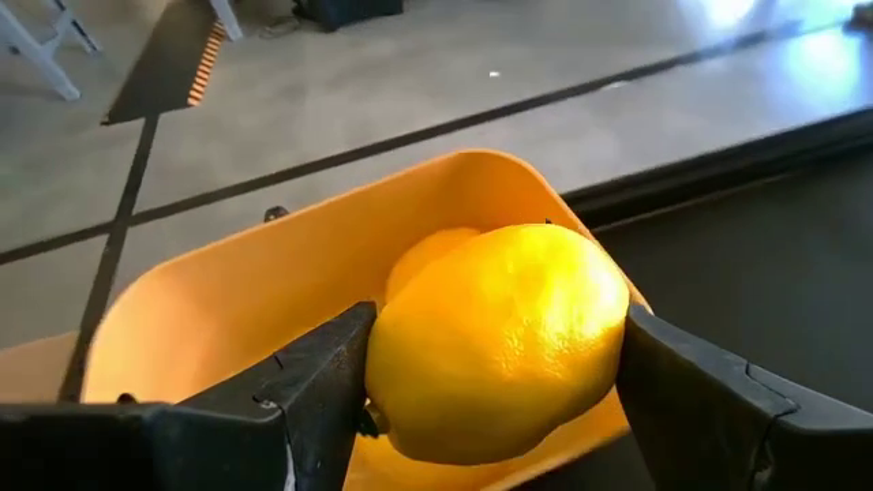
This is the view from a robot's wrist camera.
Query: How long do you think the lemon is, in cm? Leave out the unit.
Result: 6
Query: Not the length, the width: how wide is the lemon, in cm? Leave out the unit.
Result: 4
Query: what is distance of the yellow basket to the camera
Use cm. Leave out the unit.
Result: 23
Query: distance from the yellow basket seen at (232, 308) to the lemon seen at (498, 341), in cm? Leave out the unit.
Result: 19
